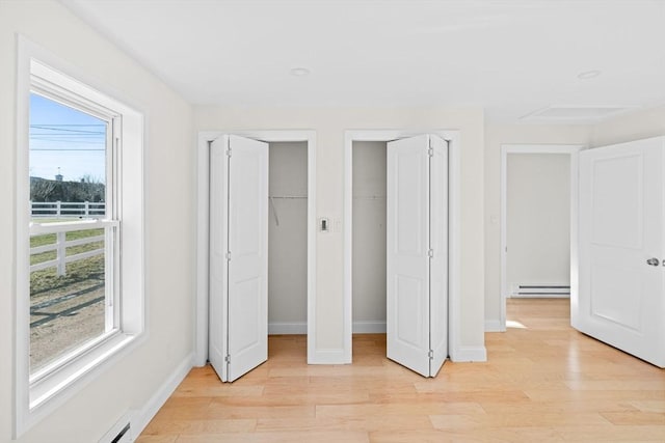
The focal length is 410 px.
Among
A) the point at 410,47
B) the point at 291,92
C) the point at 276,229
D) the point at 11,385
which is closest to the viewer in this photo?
the point at 11,385

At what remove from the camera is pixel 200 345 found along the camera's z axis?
3.73 metres

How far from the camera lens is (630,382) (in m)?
3.37

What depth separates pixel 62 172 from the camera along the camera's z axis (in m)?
2.14

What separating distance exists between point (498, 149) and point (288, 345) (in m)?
3.27

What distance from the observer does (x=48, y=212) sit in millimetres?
2016

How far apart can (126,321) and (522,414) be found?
2.80 m

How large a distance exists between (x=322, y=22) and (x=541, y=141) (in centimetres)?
364

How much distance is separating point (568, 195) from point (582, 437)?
4791 millimetres

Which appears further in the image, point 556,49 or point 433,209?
point 433,209

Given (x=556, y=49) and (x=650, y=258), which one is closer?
(x=556, y=49)

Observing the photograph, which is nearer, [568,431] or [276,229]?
[568,431]

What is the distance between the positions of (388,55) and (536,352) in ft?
10.7

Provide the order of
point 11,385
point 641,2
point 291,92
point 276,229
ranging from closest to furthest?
point 11,385
point 641,2
point 291,92
point 276,229

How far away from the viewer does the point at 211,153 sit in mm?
3715

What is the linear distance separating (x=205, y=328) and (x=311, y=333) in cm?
98

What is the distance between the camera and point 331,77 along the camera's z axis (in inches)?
117

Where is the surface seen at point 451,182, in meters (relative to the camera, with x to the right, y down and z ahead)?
(1.11, -0.37, 3.80)

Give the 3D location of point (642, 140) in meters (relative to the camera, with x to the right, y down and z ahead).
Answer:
(2.98, -0.78, 3.90)

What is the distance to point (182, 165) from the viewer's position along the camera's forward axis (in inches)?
137

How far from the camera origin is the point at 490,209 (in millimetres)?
4750

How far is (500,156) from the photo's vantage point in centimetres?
476

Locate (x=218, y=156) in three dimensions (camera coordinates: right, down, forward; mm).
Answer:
(-984, -566, 3518)
